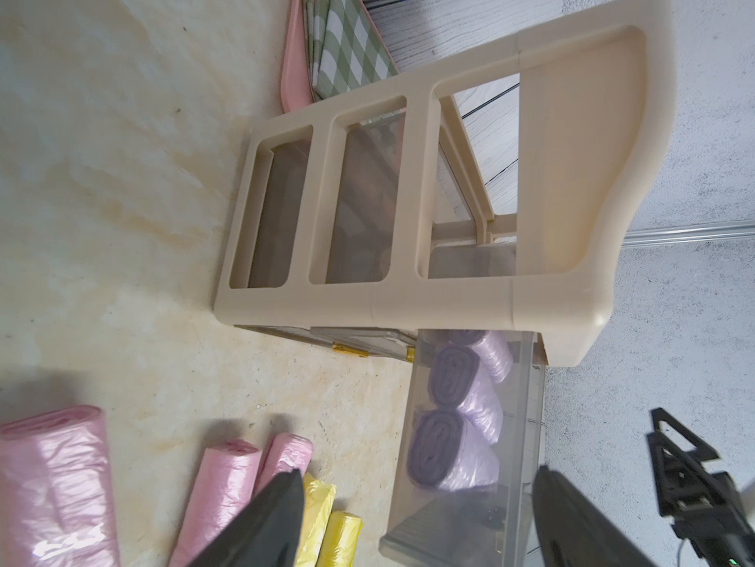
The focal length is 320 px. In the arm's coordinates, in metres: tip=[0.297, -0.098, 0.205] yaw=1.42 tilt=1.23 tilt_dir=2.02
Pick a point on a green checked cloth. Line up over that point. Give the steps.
Green checked cloth: pixel (349, 62)
Going straight down, the gripper lands at: (108, 420)
Offset right in the image ≈ 0.197 m
Offset up in the image ≈ 0.333 m
Image right, in the arm's axes = (cos(yaw), sin(yaw)) = (cos(1.42), sin(1.42)) = (0.150, 0.989)
Image up, in the arm's axes = (-sin(yaw), cos(yaw)) = (-0.989, 0.150)
Move = offset right * image right + offset up * image up = 0.197 * (0.150, 0.989) + 0.333 * (-0.989, 0.150) = (-0.300, 0.245) m
Goal = tip + move = (0.297, -0.098) + (-0.300, 0.245) = (-0.003, 0.147) m
Distance to move = sqrt((-0.300)^2 + 0.245^2) = 0.387 m
Lined up already (within 0.02 m)? 0.387 >= 0.02, so no
